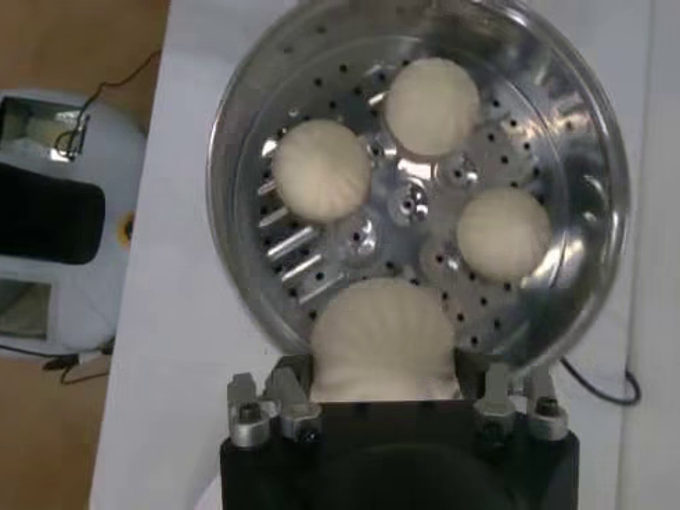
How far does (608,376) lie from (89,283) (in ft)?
3.20

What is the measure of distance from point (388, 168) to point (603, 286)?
0.613ft

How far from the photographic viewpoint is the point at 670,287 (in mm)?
533

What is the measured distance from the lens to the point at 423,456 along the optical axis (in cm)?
13.3

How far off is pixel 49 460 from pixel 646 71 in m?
1.49

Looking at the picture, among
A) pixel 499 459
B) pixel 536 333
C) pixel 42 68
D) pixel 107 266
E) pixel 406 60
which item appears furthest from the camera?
pixel 42 68

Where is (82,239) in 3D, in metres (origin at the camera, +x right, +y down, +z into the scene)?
(-0.524, -0.032, 0.970)

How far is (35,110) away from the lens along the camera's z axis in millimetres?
1078

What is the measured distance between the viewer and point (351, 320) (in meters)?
0.23

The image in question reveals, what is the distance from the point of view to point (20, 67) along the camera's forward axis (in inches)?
50.60

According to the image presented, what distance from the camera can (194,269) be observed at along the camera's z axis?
513 mm

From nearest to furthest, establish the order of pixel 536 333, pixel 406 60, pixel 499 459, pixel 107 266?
pixel 499 459 → pixel 536 333 → pixel 406 60 → pixel 107 266

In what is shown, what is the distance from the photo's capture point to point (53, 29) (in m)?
1.30

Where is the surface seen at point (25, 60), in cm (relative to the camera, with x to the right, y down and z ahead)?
(-83.8, -52.0, 128.8)

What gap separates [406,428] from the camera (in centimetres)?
15.0

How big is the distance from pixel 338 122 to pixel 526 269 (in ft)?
0.63

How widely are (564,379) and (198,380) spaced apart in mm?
421

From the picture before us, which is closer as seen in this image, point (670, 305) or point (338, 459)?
point (338, 459)

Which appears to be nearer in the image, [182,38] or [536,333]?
[536,333]

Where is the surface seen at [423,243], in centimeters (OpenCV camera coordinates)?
(6.9, -1.0, 37.4)

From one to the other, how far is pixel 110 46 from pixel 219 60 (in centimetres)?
97.1

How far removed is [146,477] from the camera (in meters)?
0.49

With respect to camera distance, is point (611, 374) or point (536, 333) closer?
point (536, 333)
